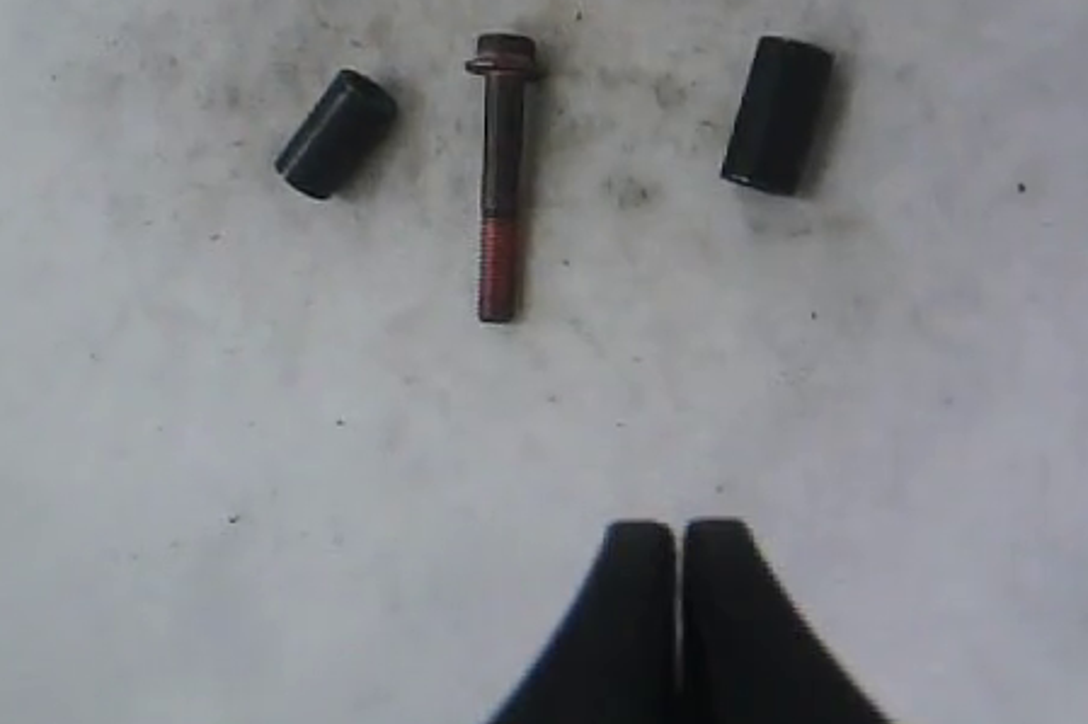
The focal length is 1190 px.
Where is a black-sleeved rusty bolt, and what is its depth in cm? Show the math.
Pixel: (507, 56)
Endpoints: (502, 35), (502, 320)
Size in the image = 320 - 35 = 285 px
True size ≈ 7.3 cm
Distance from the camera = focal length * true size / size in the image = 1190 * 7.3 / 285 = 30.5 cm
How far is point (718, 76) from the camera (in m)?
0.287
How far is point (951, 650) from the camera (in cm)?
25.1
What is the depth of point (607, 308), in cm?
29.7
